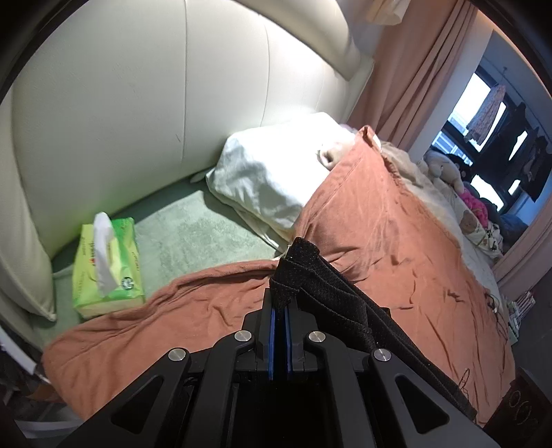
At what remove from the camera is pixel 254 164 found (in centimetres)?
35.0

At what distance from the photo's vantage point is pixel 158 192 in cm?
36.2

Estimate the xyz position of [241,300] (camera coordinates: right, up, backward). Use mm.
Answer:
(-49, -87, -283)

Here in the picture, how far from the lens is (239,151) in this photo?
1.153ft

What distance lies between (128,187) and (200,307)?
0.653 ft

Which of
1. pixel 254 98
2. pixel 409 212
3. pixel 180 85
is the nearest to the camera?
pixel 180 85

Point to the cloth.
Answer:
(331,293)

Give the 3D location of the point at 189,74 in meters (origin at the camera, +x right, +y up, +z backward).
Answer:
(-0.118, 0.219, -0.202)

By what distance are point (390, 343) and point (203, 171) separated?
42.6 centimetres

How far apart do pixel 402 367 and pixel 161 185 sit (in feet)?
1.24

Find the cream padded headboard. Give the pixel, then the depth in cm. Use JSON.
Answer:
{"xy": [137, 103], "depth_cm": 16.9}

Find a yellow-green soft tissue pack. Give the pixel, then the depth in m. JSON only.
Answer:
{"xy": [106, 265], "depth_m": 0.140}

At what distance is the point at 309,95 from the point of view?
0.56m

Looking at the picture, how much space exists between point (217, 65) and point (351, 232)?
0.36 m

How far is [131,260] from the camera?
0.684 feet

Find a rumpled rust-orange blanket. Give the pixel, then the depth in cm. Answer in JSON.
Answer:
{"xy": [396, 248], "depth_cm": 51.5}

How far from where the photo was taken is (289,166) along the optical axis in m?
0.37

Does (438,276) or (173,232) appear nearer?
(173,232)

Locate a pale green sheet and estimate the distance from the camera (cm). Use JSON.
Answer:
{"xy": [193, 231], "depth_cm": 34.7}

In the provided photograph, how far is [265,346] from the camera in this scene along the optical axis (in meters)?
0.07

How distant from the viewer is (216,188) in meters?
0.38

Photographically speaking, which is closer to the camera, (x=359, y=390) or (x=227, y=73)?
(x=359, y=390)

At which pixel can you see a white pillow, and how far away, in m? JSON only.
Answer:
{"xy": [276, 172], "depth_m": 0.353}
